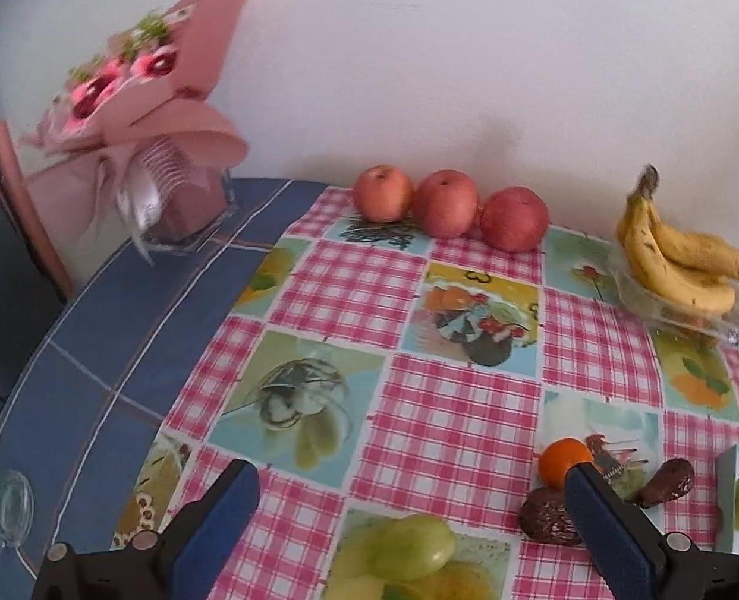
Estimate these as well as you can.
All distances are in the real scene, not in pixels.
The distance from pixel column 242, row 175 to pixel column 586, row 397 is 22.3 inches.
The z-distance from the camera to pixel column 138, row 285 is 15.4 inches.
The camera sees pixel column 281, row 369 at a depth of 11.5 inches.
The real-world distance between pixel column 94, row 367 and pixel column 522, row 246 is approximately 18.9 inches.
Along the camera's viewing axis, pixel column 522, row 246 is 14.4 inches out.
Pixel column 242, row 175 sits 21.8 inches from the camera.
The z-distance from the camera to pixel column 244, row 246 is 16.4 inches.
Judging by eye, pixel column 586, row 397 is 9.8 inches from the camera.
